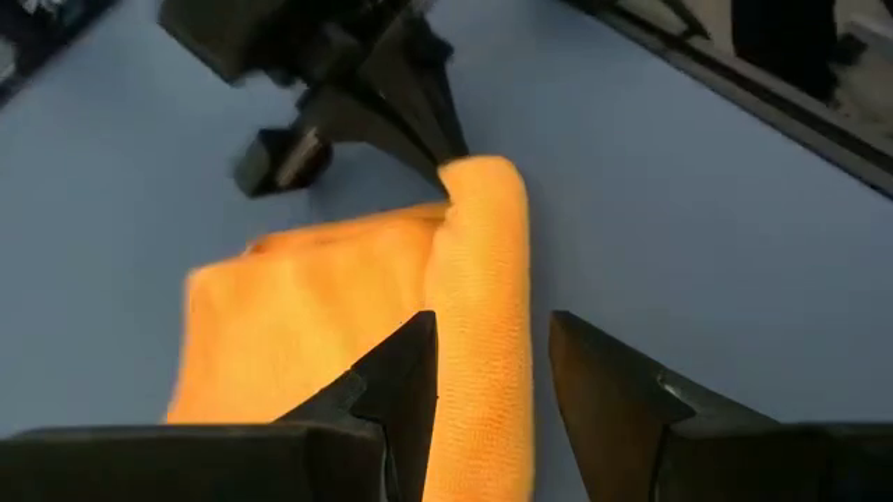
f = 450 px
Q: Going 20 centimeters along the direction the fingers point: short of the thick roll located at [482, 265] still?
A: No
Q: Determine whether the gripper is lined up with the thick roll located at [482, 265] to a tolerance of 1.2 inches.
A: Yes
